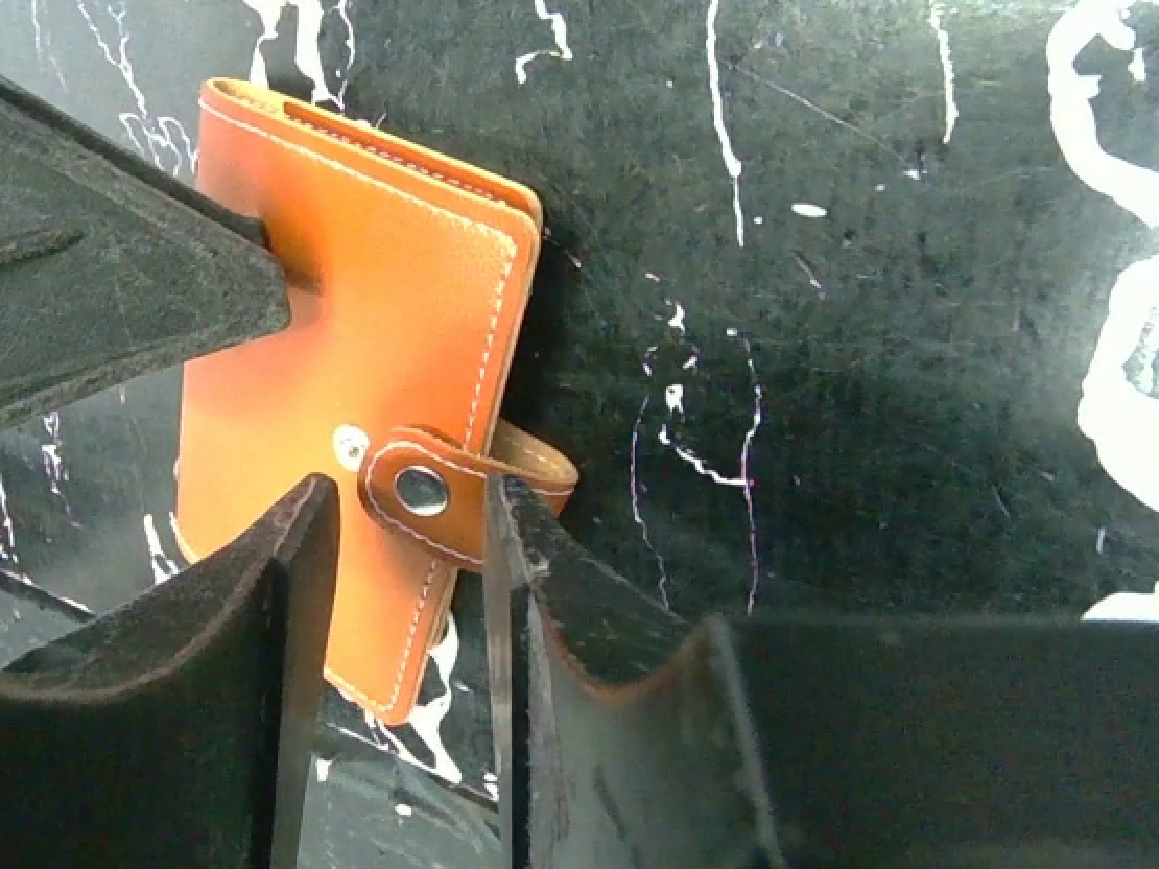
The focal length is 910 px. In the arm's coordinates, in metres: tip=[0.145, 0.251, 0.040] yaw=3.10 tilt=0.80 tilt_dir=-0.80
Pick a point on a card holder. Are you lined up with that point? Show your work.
Card holder: pixel (356, 397)
Going straight down, the gripper lands at: (427, 481)
Error right in the picture ≈ -0.019 m
Error up in the picture ≈ 0.009 m
Picture right, in the arm's axes = (cos(yaw), sin(yaw)) = (cos(3.10), sin(3.10)) = (-0.999, 0.042)
Picture up, in the arm's axes = (-sin(yaw), cos(yaw)) = (-0.042, -0.999)
Move = error right · picture right + error up · picture up = -0.019 · (-0.999, 0.042) + 0.009 · (-0.042, -0.999) = (0.019, -0.010) m
Goal = tip + move = (0.145, 0.251) + (0.019, -0.010) = (0.164, 0.241) m
Length of the move = √(0.019² + (-0.010)²) = 0.021 m
Lined up (within 0.02 m)? 0.021 ≥ 0.02, so no
